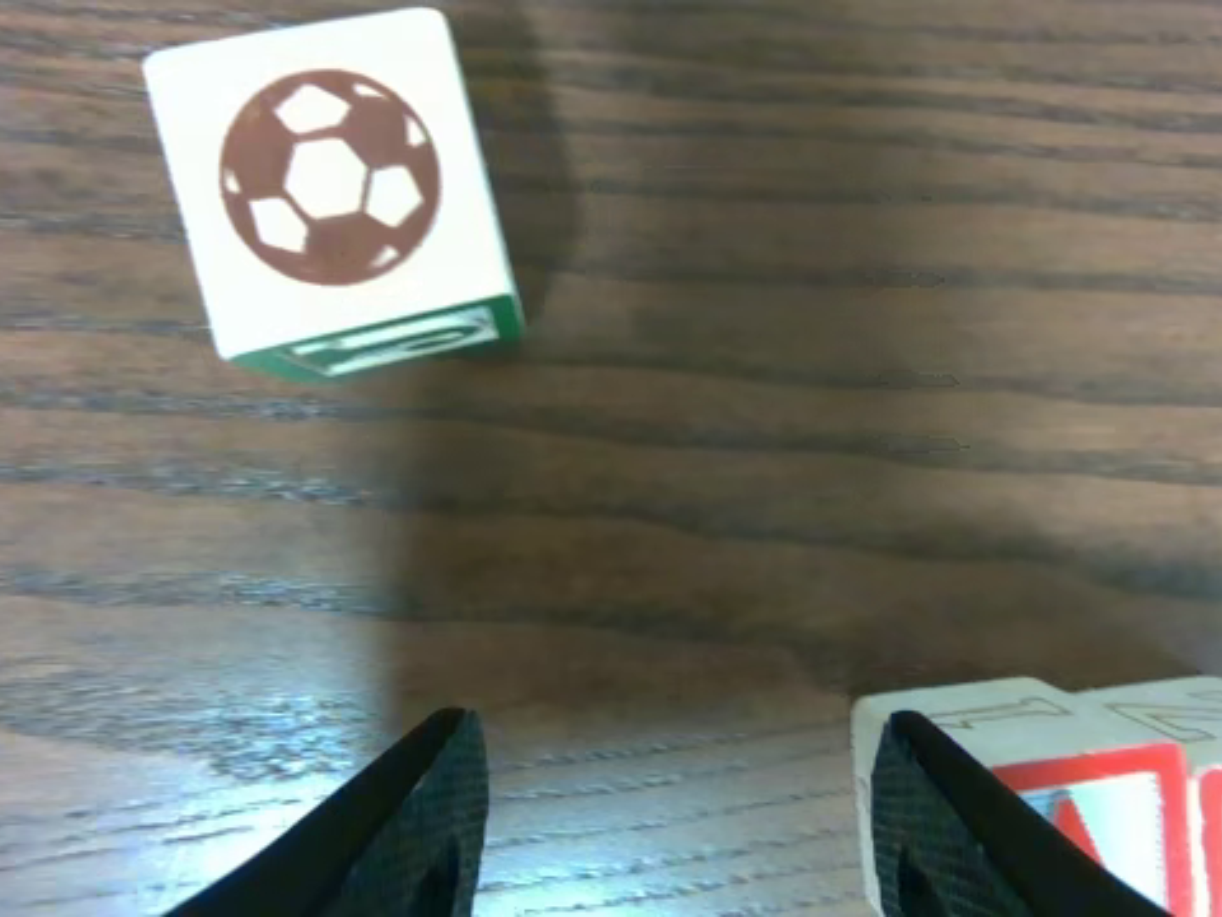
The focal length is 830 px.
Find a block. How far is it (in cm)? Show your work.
Location: (314, 115)
Edges: (186, 232), (482, 158)
Size in pixels = √((482 - 186)² + (232 - 158)²) = 305 px
Real size ≈ 2.9 cm
Distance from the camera = focal length · real size / size in pixels = 830 · 2.9 / 305 = 7.9 cm
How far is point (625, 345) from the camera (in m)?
0.115
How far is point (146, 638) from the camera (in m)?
0.106
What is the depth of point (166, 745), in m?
0.106
